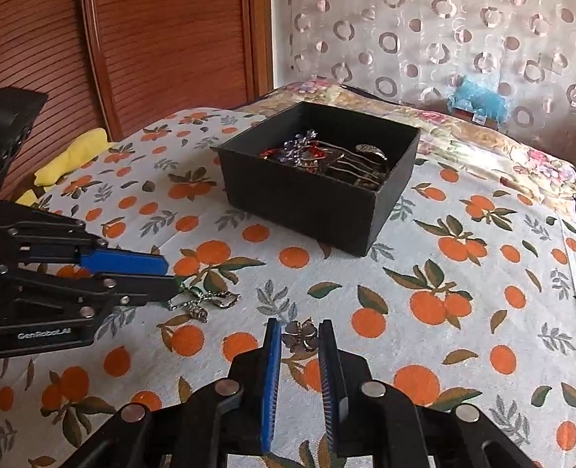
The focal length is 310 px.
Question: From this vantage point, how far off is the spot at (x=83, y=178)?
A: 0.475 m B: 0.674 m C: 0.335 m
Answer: C

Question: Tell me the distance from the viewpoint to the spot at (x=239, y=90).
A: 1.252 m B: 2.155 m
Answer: A

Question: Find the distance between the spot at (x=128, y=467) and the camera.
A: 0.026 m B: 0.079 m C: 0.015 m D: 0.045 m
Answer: D

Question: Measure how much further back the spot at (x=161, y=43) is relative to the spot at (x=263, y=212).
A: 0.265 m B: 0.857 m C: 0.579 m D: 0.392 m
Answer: C

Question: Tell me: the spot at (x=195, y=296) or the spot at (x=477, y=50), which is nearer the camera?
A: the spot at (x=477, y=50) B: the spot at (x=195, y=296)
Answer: B

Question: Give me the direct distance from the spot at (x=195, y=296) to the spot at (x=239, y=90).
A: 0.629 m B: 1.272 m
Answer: B

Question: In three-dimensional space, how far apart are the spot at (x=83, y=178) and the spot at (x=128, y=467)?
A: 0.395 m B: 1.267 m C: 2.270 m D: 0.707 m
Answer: A

